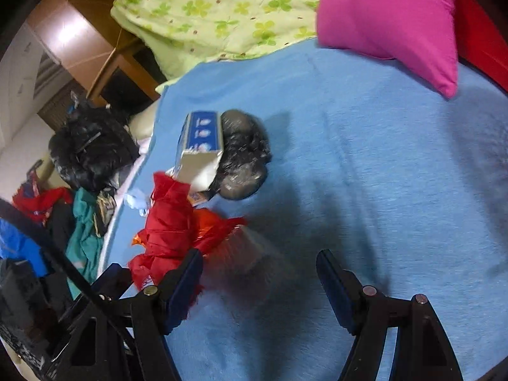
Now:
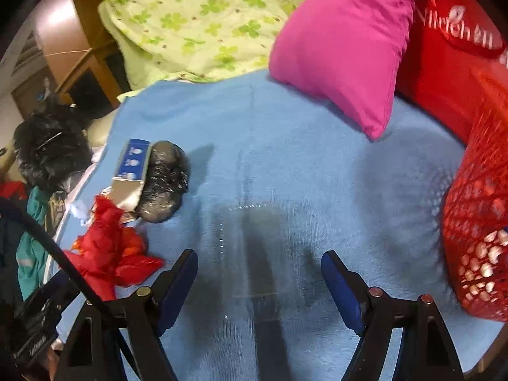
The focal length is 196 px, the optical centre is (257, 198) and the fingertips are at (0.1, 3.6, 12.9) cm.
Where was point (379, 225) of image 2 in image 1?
[481, 182]
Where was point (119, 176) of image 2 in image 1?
[190, 149]
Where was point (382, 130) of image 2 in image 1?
[455, 88]
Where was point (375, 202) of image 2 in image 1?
[470, 161]
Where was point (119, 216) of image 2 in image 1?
[186, 197]
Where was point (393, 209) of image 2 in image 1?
[486, 168]
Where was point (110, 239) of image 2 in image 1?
[182, 216]
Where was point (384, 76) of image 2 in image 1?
[445, 33]
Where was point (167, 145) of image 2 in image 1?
[238, 113]
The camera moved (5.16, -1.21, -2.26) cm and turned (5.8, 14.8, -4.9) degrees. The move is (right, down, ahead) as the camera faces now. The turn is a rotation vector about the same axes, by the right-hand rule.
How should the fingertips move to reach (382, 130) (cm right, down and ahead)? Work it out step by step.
In image 1: (455, 88)
Lens distortion: too large to triangulate
Depth by eye: about 20.4 cm
Right of the camera: about 16.0 cm
Down from the camera: about -8.7 cm
Offset = (right, down, depth) - fingertips = (16.0, -8.7, 20.4) - (0.1, 3.6, 12.9) = (15.9, -12.3, 7.5) cm
Between the fingers? no
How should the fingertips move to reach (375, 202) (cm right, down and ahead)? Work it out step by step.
In image 1: (470, 161)
Lens distortion: too large to triangulate
Depth by eye: about 16.6 cm
Right of the camera: about 11.4 cm
Down from the camera: about 0.4 cm
Offset = (right, down, depth) - fingertips = (11.4, 0.4, 16.6) - (0.1, 3.6, 12.9) = (11.3, -3.2, 3.7) cm
Between the fingers? no
